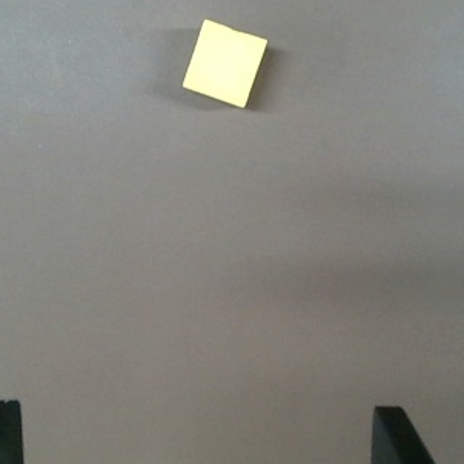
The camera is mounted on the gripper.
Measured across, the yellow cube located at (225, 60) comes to 5.9 cm.
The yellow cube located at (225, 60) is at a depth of 53.1 cm.
